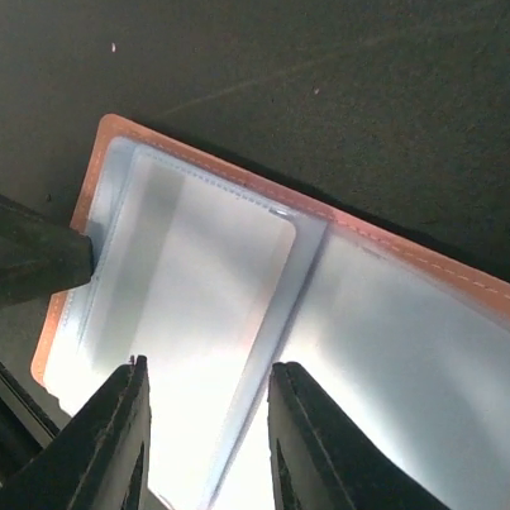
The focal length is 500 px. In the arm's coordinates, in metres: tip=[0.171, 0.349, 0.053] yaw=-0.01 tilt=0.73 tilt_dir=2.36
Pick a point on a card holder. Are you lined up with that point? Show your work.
Card holder: at (229, 275)
Going straight down, the gripper lands at: (287, 350)
Error right in the picture ≈ -0.015 m
Error up in the picture ≈ 0.018 m
Picture right, in the arm's axes = (cos(yaw), sin(yaw)) = (cos(-0.01), sin(-0.01)) = (1.000, -0.010)
Picture up, in the arm's axes = (-sin(yaw), cos(yaw)) = (0.010, 1.000)
Move = error right × picture right + error up × picture up = -0.015 × (1.000, -0.010) + 0.018 × (0.010, 1.000) = (-0.015, 0.018) m
Target = tip + move = (0.171, 0.349) + (-0.015, 0.018) = (0.156, 0.367) m
Distance to move = √((-0.015)² + 0.018²) = 0.023 m
Lined up (within 0.02 m)? 0.023 ≥ 0.02, so no
